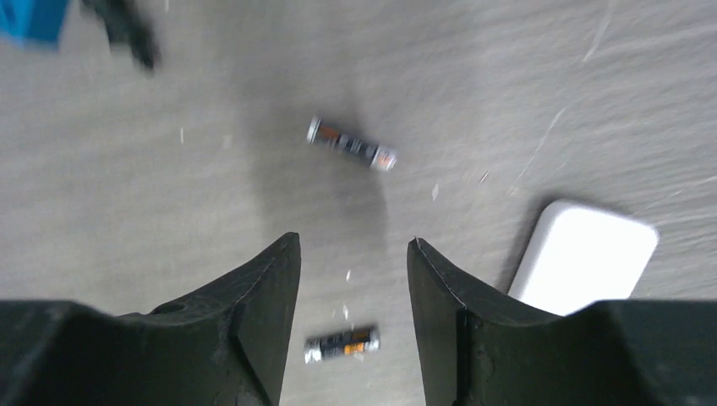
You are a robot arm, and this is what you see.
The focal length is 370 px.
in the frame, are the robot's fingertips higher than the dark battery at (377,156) No.
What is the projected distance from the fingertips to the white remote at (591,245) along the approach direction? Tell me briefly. Estimated 1.2 centimetres.
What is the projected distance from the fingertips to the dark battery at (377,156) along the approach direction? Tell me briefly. Estimated 4.7 centimetres.
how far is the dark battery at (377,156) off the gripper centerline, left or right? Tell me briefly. 1.1 centimetres right, roughly.
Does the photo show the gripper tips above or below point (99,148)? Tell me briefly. The gripper tips appear below point (99,148) in the photo.
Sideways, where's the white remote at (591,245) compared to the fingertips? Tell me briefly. 11.1 centimetres right, approximately.
